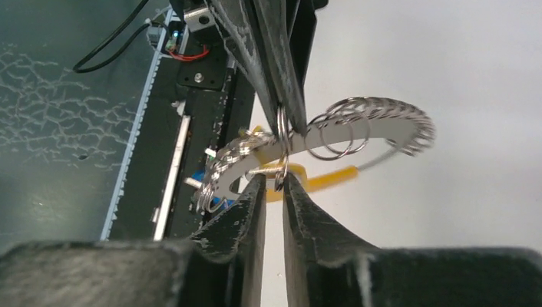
The spot at (126,85) — depth? -> 50.5cm
Find the distance between the spot at (122,192) and the spot at (126,85). -> 16.5cm
which of the spot at (405,43) and the spot at (233,292) does the camera see from farther away -> The spot at (405,43)
Find the depth of the spot at (122,192). -> 45.7cm
Tell me how far into the scene the spot at (97,70) sits, measured from the camera. -> 51.5cm
For the spot at (187,1) and the spot at (217,249), whose distance to the camera is larger? -> The spot at (187,1)
